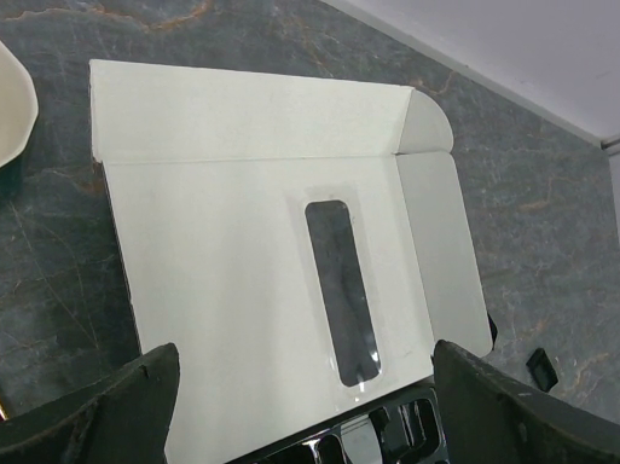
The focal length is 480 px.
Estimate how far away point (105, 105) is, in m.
0.28
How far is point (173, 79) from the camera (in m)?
0.29
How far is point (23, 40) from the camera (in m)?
0.34
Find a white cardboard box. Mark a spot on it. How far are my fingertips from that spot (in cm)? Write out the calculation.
Where the fingertips would meet: at (305, 351), depth ≈ 14.9 cm
White cardboard box: at (215, 157), depth ≈ 33.7 cm
Ahead = object depth − fingertip depth = 33.7 − 14.9 = 18.8 cm
Right of the fingertips ≈ -6.6 cm
Down from the fingertips ≈ -11.4 cm
Straight-line distance = √(ahead² + right² + down²) = √(18.8² + (-6.6)² + (-11.4)²) = 23.0 cm
